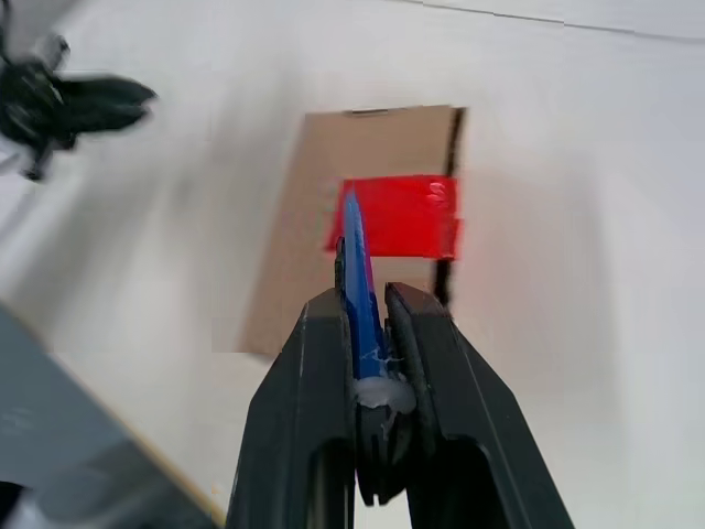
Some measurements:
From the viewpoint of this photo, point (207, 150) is 0.383 m away.
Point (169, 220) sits 0.363 m from the camera.
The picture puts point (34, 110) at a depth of 0.293 m.
